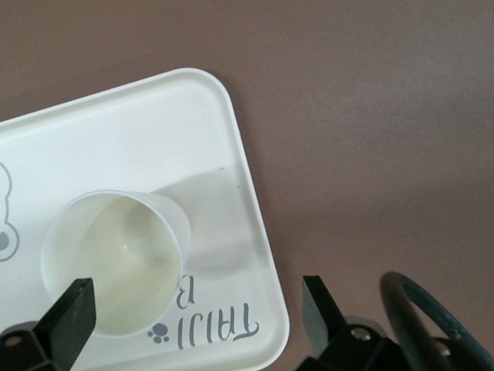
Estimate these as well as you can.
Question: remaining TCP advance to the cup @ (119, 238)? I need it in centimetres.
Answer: Approximately 10.0 centimetres

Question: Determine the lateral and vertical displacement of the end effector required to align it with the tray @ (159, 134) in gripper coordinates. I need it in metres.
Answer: Left: 0.034 metres, up: 0.063 metres

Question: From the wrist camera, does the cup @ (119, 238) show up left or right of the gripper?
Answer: Left

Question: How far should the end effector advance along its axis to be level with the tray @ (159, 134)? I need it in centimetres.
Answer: Approximately 10.9 centimetres

